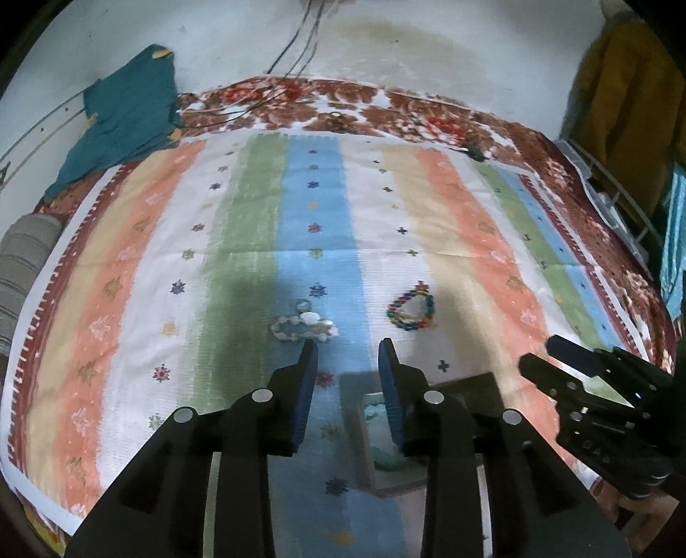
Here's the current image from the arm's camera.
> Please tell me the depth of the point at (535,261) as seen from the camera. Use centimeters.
44.4
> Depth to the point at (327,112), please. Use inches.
26.1
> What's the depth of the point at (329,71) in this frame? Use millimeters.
690
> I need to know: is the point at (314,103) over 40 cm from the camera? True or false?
true
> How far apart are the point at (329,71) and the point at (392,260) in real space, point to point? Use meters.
0.773
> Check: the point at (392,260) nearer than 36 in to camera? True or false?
true
